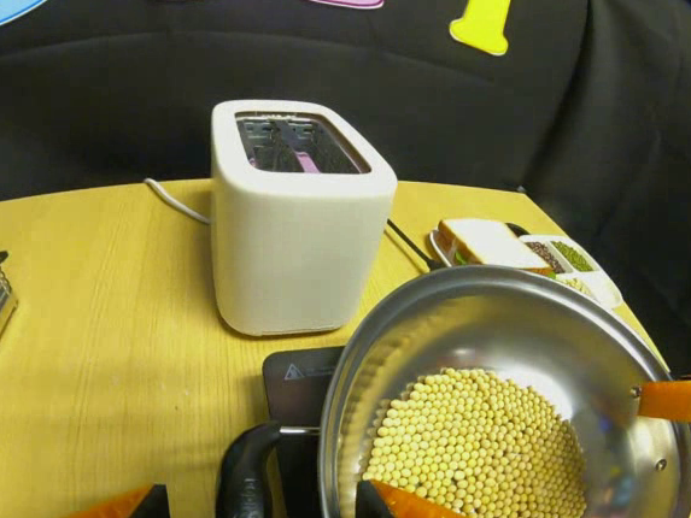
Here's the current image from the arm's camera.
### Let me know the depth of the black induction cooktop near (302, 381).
The depth is 8.8 in.

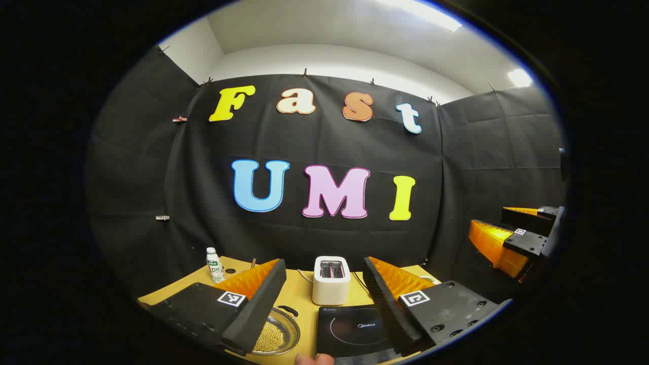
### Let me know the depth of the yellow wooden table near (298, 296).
The depth is 20.1 in.

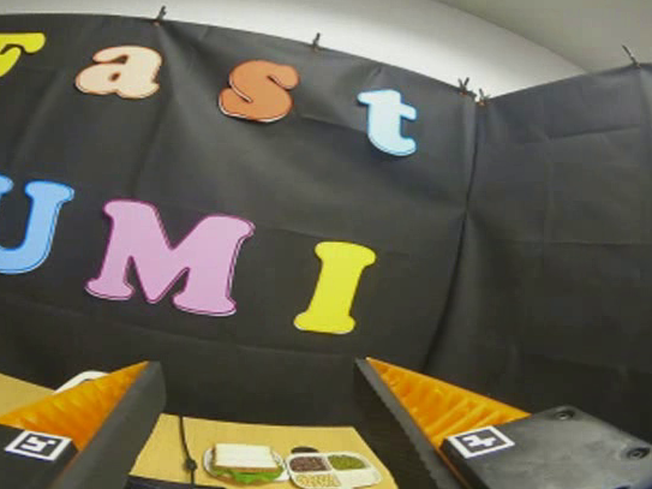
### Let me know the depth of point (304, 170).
The depth is 35.8 in.

